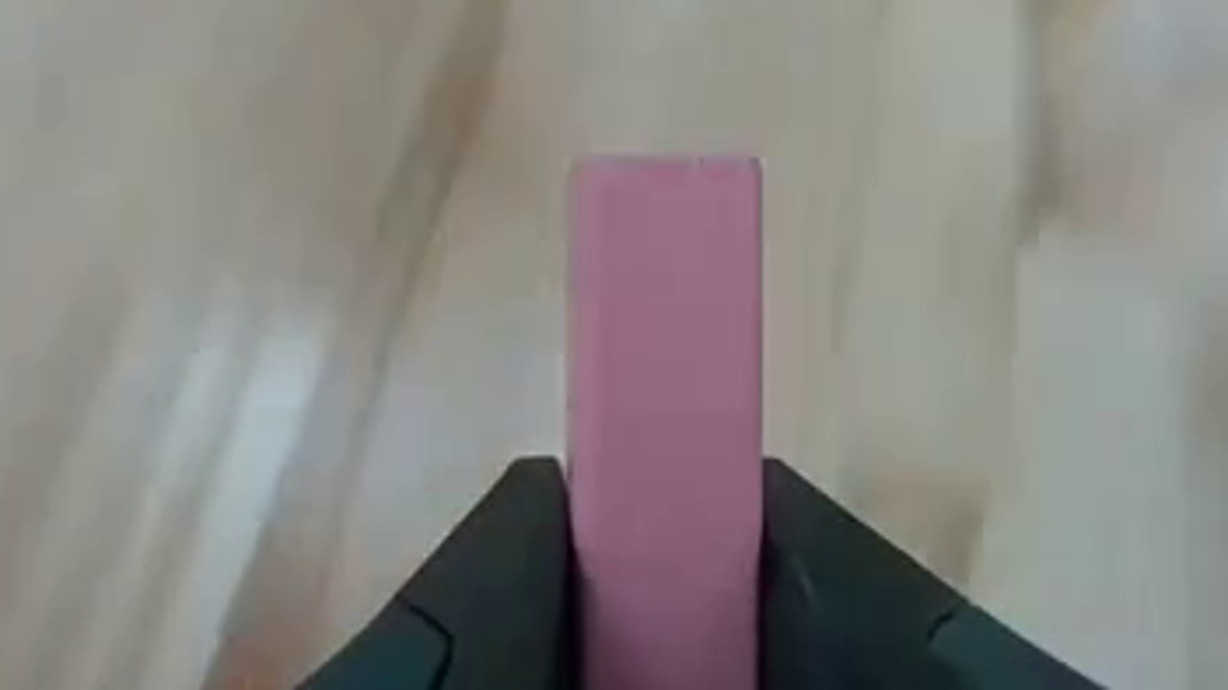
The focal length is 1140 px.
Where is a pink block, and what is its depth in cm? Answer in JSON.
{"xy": [662, 327], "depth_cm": 8.7}
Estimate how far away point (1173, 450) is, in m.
0.24
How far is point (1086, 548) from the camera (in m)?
0.22
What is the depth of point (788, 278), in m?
0.22
